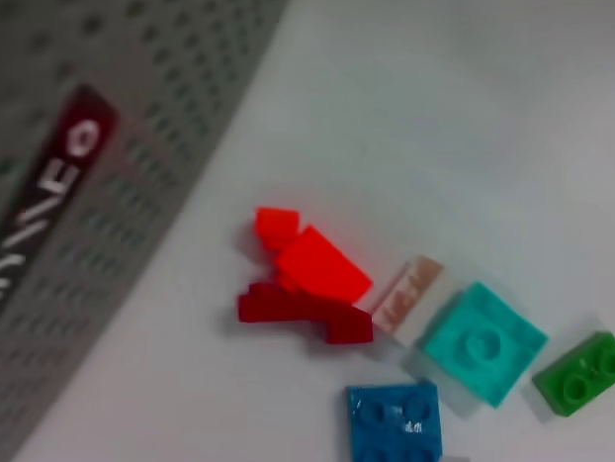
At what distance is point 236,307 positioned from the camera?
225 millimetres

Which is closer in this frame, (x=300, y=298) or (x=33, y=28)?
(x=33, y=28)

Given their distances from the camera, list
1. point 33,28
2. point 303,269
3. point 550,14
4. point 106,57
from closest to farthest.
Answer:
point 33,28 < point 106,57 < point 303,269 < point 550,14

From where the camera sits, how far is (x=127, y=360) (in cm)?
22.2

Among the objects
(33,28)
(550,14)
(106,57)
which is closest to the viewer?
(33,28)

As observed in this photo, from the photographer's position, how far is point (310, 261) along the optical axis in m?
0.21

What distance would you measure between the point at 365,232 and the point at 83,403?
4.75 inches

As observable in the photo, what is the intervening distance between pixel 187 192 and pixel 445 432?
0.13 meters

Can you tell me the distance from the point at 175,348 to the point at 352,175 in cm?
9.3

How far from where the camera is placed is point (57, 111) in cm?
11.3

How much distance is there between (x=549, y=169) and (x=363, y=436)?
0.403 feet

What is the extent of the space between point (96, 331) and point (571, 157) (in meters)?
0.19

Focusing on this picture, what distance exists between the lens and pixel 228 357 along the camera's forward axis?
0.22 meters

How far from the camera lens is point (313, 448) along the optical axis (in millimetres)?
219

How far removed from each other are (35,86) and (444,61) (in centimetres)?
17.4

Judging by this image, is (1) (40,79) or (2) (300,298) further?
(2) (300,298)

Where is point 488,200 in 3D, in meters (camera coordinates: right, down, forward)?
(0.070, -0.012, 0.233)

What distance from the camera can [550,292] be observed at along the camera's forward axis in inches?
9.00

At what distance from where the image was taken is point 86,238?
0.501 feet

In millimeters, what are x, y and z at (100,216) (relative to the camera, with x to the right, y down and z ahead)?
(-52, -4, 153)

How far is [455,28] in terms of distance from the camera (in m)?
0.24

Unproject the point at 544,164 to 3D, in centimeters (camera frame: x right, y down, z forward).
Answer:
(9.1, -2.6, 23.5)

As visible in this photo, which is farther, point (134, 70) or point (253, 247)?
point (253, 247)
